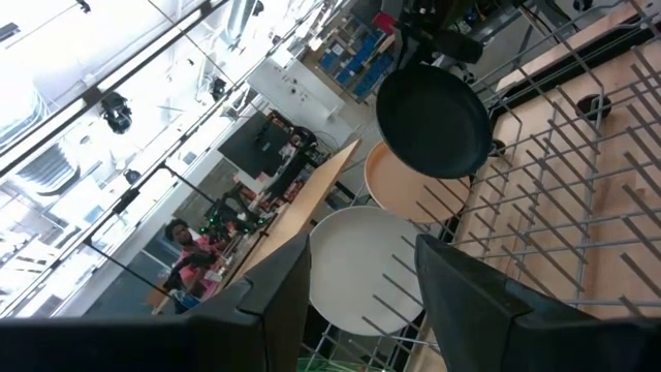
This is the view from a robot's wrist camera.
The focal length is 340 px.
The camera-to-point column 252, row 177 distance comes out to 304 cm.
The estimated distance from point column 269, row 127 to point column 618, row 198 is 302 cm.
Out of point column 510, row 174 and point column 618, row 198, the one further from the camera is point column 510, row 174.
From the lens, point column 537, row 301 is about 6 cm away.
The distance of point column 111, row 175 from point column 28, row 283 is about 131 cm.
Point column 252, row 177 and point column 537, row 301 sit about 307 cm from each other.
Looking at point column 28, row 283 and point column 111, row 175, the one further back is point column 111, row 175.
